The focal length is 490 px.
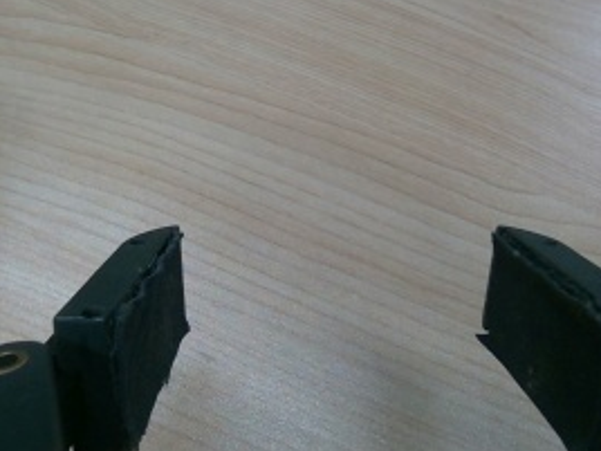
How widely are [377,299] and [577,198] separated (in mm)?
82

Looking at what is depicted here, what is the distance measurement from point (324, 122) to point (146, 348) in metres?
0.12

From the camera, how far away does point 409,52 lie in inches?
7.87

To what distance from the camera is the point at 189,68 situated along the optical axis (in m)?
0.18

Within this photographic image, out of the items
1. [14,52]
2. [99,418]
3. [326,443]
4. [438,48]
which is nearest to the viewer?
[99,418]

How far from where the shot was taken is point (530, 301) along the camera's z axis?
0.282 feet

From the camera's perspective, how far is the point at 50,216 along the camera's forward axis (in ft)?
0.47

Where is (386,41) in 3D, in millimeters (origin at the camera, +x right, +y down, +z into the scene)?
(36, -76, 203)

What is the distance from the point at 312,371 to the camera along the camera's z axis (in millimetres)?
127

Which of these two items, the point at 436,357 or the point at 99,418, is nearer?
the point at 99,418

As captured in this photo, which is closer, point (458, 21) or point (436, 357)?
point (436, 357)

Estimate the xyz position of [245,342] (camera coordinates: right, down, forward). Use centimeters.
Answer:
(-1.5, 3.1, 12.9)

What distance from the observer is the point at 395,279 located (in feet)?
0.47

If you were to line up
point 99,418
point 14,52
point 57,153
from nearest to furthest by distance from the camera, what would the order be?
point 99,418, point 57,153, point 14,52

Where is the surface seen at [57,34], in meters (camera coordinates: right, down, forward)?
(-0.095, -0.075, 0.189)

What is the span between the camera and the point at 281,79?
185mm

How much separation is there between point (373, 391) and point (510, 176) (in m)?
0.09

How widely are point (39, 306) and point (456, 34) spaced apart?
18.9 centimetres

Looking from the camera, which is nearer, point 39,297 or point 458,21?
point 39,297

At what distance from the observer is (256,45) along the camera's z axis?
7.66 inches

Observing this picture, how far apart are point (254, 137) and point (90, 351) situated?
0.12m

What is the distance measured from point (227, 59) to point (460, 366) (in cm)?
13.7

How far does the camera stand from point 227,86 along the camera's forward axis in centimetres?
18.1
